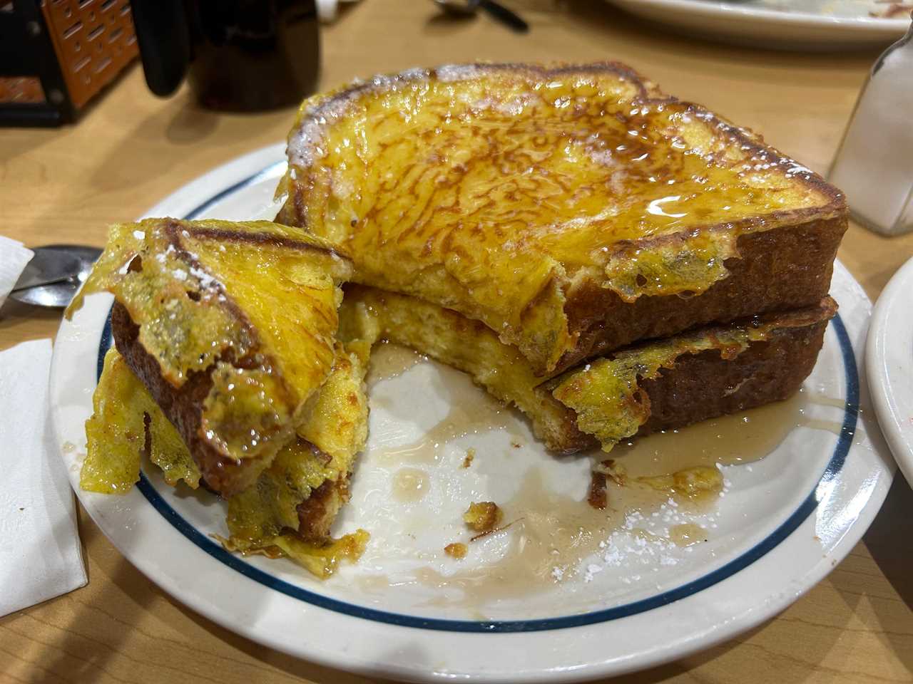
the stack of french toast at 462,276 end-to-end length: 205 mm
